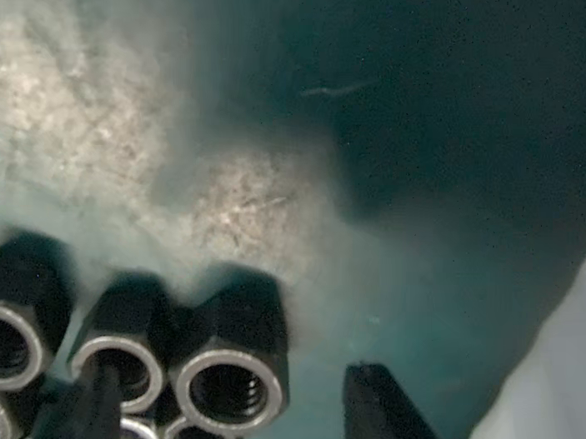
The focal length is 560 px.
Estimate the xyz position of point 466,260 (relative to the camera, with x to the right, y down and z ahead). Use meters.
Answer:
(0.035, 0.006, 0.127)

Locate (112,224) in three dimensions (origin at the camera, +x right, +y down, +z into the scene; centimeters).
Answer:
(-3.9, 0.1, 11.8)

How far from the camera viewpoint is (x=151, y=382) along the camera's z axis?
0.124m

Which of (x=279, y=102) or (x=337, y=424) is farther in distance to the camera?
(x=337, y=424)

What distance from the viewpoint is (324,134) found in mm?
111

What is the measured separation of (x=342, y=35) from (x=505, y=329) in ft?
0.239

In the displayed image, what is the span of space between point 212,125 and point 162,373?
5.1 cm

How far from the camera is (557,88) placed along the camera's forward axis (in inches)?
4.31

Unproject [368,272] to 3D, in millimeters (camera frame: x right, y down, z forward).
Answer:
(15, 9, 128)

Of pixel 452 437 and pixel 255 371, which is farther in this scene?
pixel 452 437

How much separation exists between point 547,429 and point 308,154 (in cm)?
6.9

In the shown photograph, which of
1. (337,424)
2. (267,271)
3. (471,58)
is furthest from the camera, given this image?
(337,424)

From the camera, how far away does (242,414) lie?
0.129 m

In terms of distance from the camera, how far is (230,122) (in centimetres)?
10.9

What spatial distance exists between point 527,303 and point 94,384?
0.300 ft

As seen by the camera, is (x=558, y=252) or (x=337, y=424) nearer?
(x=558, y=252)

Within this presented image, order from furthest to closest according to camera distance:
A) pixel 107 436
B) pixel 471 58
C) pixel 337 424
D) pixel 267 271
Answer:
pixel 337 424 > pixel 267 271 > pixel 471 58 > pixel 107 436

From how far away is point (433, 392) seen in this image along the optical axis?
0.475 feet

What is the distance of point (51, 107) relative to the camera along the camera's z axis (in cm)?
10.5

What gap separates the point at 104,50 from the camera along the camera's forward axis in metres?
0.100

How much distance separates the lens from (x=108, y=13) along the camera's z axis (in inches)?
3.79

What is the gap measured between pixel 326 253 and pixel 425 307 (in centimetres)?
2.5

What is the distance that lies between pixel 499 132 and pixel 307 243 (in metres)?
0.043
